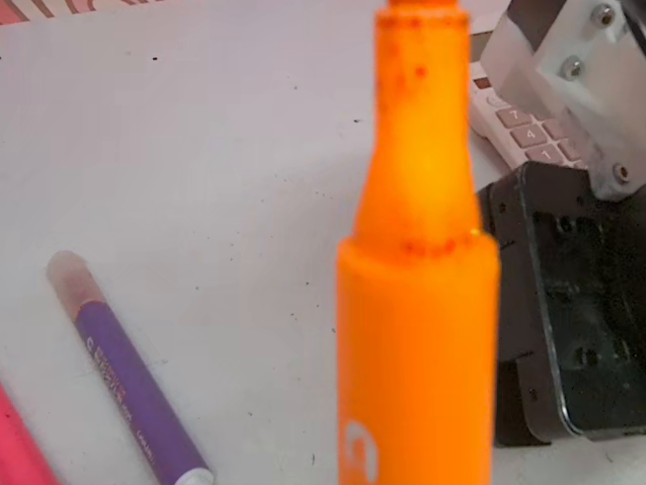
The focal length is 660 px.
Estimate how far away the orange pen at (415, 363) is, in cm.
6.3
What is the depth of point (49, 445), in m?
0.244
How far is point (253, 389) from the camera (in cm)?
26.6
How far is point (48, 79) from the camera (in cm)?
43.9
